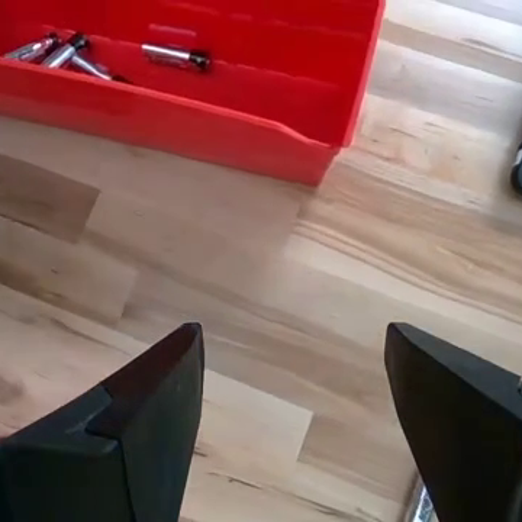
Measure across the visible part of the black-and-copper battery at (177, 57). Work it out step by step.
Physical size ≈ 4.9 cm
Edges: (146, 53), (210, 62)
Size in pixels = √((210 - 146)² + (62 - 53)²) = 65 px
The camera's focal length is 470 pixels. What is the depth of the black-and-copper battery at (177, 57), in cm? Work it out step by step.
Depth = focal length · physical size / size in pixels = 470 · 4.9 / 65 = 35.4 cm
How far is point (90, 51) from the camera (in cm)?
35.4
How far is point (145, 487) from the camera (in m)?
0.066
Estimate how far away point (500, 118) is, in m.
0.330
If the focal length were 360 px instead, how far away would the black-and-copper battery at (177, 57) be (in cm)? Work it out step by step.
Depth = focal length · physical size / size in pixels = 360 · 4.9 / 65 = 27.1 cm
